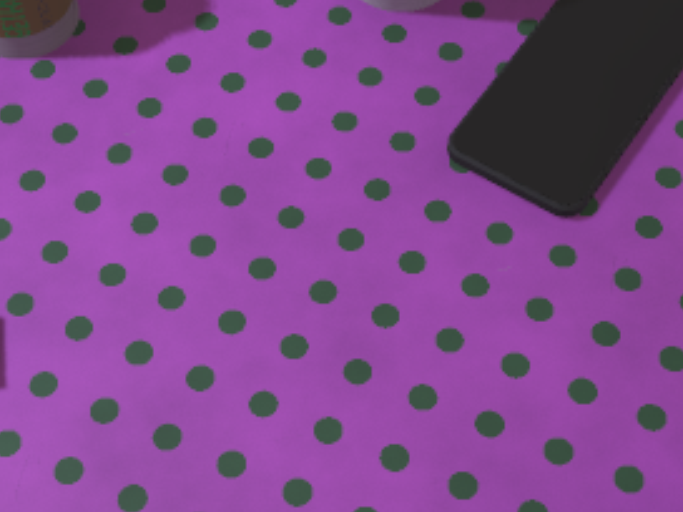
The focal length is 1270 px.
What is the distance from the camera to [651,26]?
0.60 m

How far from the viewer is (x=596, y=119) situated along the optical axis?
0.57m

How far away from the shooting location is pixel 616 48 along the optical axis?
1.955ft

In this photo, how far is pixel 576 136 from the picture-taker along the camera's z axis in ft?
1.87

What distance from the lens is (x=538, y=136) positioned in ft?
1.87

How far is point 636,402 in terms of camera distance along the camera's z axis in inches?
20.01
